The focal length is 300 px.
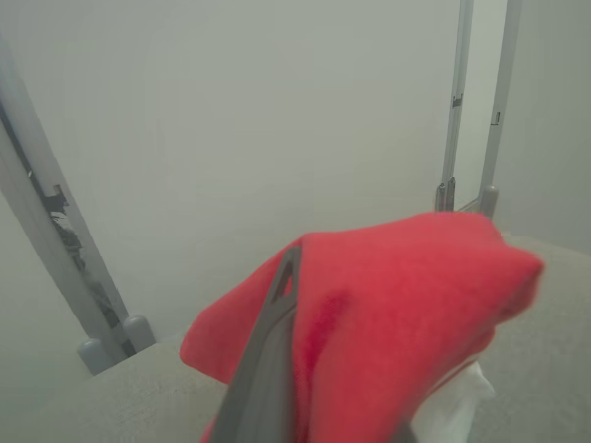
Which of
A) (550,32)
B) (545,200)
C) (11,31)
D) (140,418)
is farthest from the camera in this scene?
(545,200)

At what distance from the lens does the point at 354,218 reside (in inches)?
31.88

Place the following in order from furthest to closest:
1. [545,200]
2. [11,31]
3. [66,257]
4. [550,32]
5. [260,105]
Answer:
1. [545,200]
2. [550,32]
3. [260,105]
4. [66,257]
5. [11,31]

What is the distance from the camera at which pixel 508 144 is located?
0.799m

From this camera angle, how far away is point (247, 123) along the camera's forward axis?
1.866ft

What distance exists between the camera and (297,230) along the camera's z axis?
0.709 metres

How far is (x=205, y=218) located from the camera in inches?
22.80

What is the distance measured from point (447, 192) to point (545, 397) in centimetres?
92.4

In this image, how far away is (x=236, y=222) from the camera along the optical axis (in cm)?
61.7

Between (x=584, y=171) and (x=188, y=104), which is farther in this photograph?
(x=584, y=171)

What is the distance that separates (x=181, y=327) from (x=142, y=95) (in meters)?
0.434

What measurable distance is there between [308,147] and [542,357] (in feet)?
1.767

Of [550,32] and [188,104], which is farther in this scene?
[550,32]

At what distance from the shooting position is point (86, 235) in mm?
479

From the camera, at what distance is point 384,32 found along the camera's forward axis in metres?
0.675

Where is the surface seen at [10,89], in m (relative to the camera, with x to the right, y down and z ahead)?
(-0.354, -0.165, 0.384)

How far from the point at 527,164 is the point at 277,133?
68.3 cm

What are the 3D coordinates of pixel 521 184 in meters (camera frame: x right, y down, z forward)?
(0.632, -0.104, 0.804)

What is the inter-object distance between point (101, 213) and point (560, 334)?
1.963ft

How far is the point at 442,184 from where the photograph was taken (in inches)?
38.99

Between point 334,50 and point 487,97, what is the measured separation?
535 mm

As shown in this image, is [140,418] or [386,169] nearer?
[140,418]

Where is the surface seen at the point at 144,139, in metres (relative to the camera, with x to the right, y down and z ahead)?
(-0.233, -0.127, 0.484)
